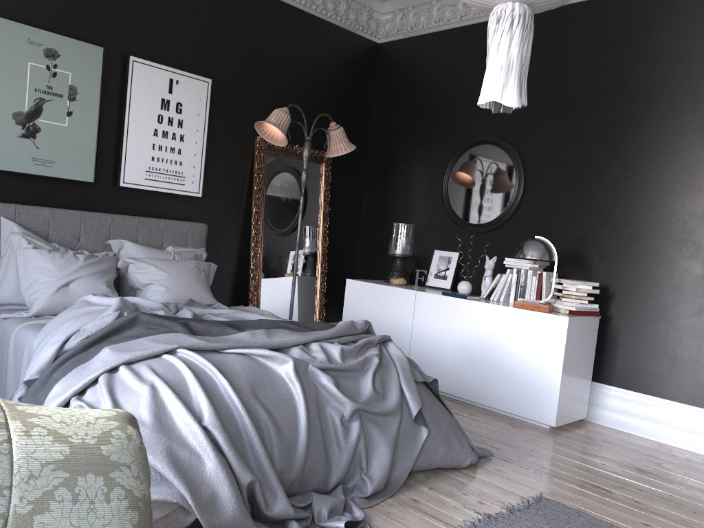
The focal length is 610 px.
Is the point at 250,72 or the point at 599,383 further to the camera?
the point at 250,72

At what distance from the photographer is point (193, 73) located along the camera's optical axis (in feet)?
17.4

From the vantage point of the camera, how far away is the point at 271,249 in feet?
19.8

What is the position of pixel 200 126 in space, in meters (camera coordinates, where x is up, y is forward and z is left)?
(1.33, 5.42, 1.35)

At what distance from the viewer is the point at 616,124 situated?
4992 millimetres

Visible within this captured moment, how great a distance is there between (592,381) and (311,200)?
3227 millimetres

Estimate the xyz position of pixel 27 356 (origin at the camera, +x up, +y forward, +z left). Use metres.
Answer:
(-0.46, 3.50, 1.86)

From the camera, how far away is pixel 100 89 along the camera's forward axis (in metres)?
4.78

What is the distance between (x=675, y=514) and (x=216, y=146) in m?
4.53

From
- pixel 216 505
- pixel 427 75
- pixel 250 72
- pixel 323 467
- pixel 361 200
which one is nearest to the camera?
pixel 216 505

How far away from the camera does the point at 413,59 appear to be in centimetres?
654

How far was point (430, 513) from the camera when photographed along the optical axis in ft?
9.83

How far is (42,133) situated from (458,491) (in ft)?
12.6

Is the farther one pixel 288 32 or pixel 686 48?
pixel 288 32

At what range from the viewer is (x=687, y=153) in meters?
4.61

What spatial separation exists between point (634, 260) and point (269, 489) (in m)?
3.60

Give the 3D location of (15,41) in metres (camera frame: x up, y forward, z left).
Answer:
(1.67, 4.33, 2.39)

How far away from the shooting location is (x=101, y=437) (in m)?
1.03

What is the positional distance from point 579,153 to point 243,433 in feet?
12.9

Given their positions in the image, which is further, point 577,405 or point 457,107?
point 457,107

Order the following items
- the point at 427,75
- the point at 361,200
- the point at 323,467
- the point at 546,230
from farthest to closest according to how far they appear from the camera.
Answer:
the point at 361,200
the point at 427,75
the point at 546,230
the point at 323,467

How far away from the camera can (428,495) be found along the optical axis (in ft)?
10.6

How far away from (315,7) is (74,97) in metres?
2.68
